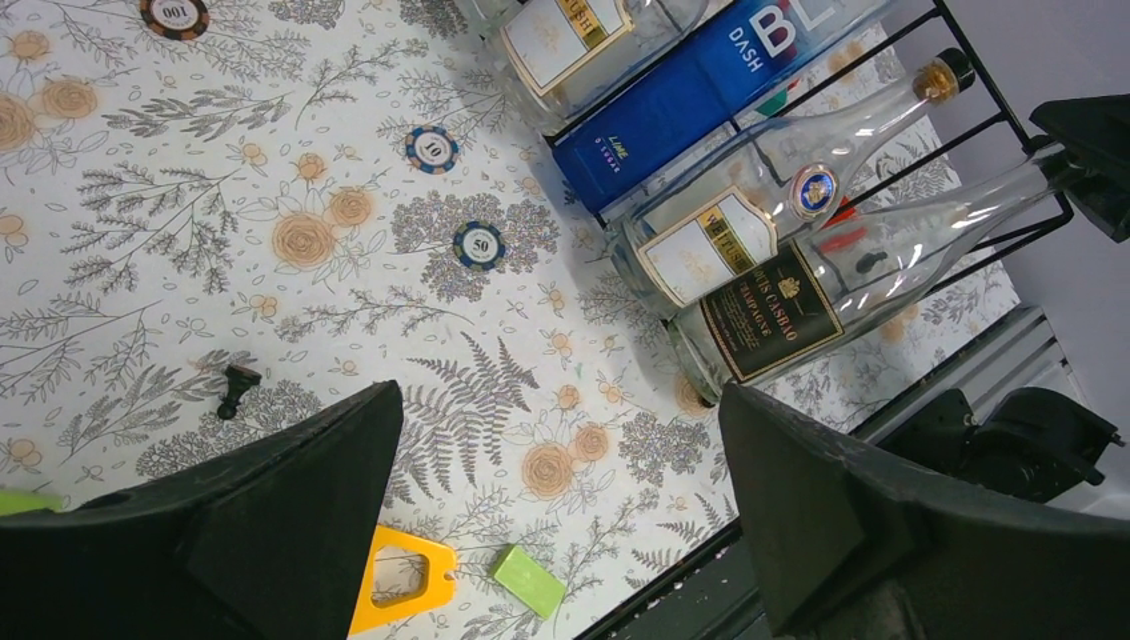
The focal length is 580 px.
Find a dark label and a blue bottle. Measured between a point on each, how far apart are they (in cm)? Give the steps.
Dark label: pixel (770, 316), depth ≈ 40.0 cm
Blue bottle: pixel (766, 36), depth ≈ 37.2 cm
Gap in the image plane ≈ 18.3 cm
Depth gap = 40.0 − 37.2 = 2.8 cm
Total distance = √(gap in the image plane² + depth gap²) = √(18.3² + 2.8²) = 18.5 cm
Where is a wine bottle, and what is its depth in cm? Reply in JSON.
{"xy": [570, 47], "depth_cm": 39.0}
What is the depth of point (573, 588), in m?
0.413
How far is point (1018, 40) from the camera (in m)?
0.626
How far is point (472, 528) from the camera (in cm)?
39.5
